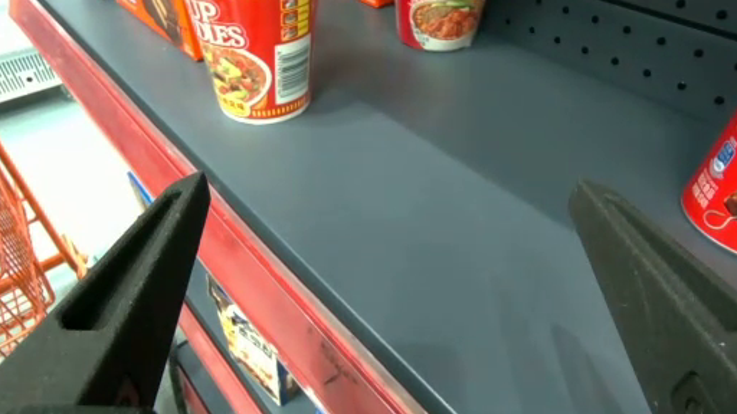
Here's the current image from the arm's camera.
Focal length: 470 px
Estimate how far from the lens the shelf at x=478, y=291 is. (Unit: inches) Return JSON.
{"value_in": 8.6}
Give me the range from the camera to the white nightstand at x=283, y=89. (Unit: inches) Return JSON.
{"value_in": null}
